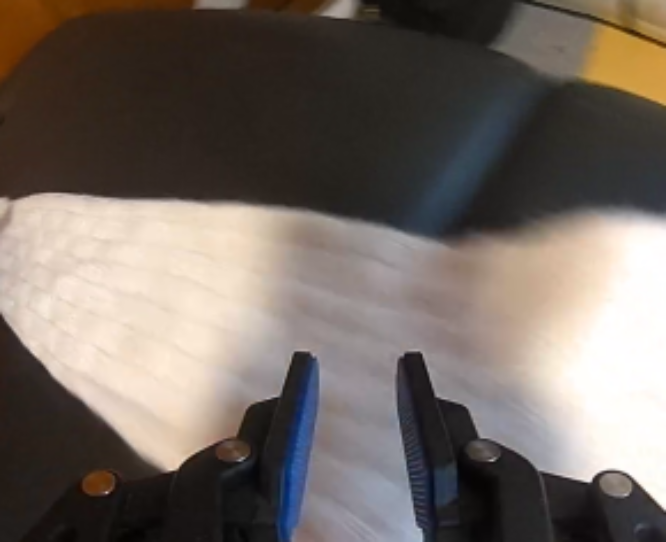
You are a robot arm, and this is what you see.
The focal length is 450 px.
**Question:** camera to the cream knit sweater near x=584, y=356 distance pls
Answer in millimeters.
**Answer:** 136 millimeters

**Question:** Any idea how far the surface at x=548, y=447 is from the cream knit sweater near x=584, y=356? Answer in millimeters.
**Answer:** 34 millimeters

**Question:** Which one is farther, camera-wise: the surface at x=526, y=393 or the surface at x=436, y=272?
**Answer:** The surface at x=436, y=272

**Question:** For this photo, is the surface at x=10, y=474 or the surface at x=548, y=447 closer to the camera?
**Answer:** The surface at x=548, y=447

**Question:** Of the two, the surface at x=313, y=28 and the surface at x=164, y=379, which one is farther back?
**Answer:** The surface at x=313, y=28

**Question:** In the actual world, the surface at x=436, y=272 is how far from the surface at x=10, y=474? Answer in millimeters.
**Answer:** 272 millimeters

